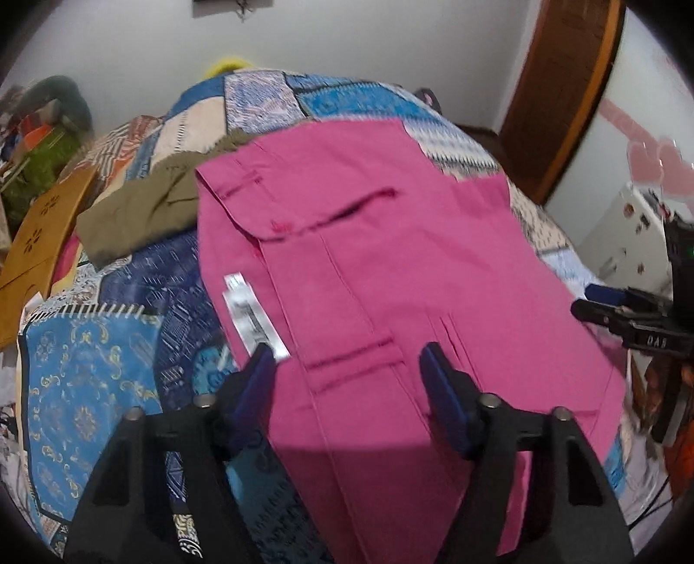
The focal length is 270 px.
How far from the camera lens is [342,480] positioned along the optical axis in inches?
3.49

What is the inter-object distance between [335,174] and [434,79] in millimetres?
1812

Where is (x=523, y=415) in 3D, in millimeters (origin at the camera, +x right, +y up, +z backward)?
(58, -45, -66)

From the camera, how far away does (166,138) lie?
0.407 meters

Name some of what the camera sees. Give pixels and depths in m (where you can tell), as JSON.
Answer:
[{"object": "white tag", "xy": [250, 310], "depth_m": 0.145}, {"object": "patchwork bedspread", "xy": [91, 382]}, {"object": "wooden lap table", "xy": [39, 234]}, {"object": "white cabinet", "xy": [625, 234]}]

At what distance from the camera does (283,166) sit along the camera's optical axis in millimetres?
261

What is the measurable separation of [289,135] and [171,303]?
0.771 feet

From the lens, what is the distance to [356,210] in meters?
0.216

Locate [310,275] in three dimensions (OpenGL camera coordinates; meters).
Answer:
(-0.023, 0.003, -0.162)

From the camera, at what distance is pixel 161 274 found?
8.21 inches

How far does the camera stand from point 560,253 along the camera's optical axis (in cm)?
31.0

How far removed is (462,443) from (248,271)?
0.154m

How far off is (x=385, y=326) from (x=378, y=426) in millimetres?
52

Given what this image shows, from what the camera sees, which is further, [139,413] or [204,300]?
[204,300]

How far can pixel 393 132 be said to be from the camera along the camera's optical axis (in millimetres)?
359

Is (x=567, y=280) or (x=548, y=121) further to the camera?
(x=548, y=121)

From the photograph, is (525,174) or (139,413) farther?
(525,174)

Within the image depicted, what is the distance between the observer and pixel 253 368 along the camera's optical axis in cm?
9.5
